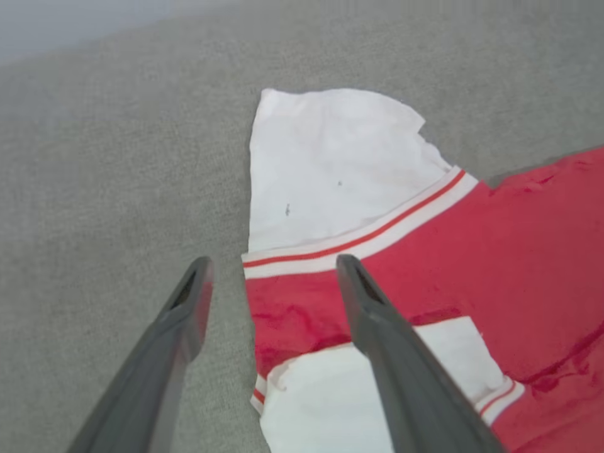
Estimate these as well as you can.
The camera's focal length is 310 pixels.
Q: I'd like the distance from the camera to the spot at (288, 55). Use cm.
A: 23.5 cm.
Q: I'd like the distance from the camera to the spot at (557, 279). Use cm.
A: 21.3 cm.
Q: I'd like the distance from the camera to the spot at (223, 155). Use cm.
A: 21.2 cm.
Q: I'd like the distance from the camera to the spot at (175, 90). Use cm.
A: 22.1 cm.
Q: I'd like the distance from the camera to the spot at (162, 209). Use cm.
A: 20.1 cm.
